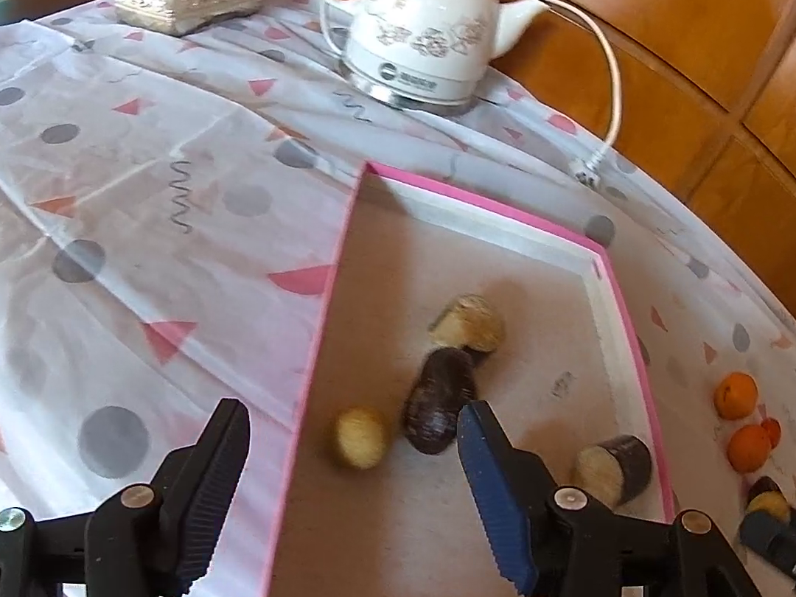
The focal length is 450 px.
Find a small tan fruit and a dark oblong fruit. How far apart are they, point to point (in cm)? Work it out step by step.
Small tan fruit: at (360, 437), depth ≈ 16.5 cm
Dark oblong fruit: at (438, 400), depth ≈ 16.9 cm
Gap across the image ≈ 3.3 cm
Depth gap = 16.9 − 16.5 = 0.4 cm
Total distance = √(gap across the image² + depth gap²) = √(3.3² + 0.4²) = 3.3 cm
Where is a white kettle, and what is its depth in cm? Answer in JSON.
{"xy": [422, 26], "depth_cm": 36.0}
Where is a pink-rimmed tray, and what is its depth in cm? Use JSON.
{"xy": [528, 377], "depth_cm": 23.4}
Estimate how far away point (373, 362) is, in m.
0.215
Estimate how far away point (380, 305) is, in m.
0.239
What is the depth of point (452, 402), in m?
0.168
